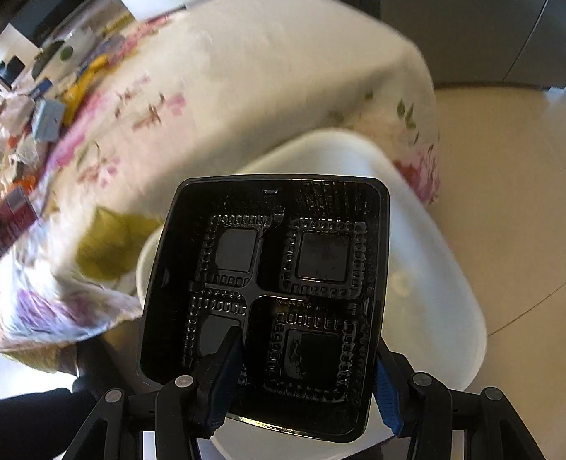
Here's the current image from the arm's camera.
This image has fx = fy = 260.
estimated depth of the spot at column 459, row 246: 373 millimetres.
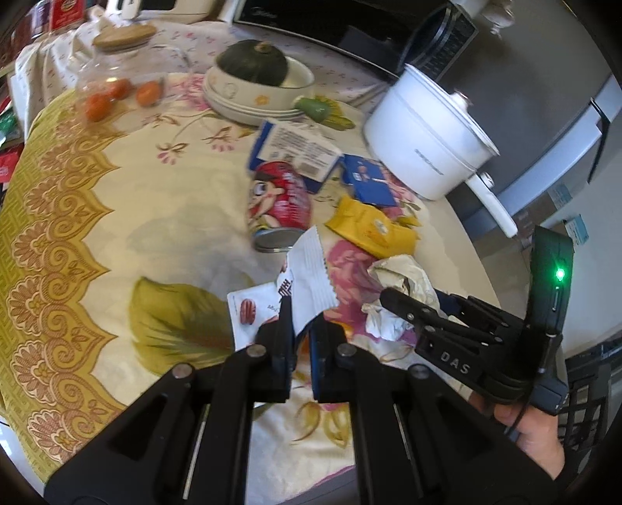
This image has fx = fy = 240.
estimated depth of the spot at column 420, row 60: 335 millimetres.
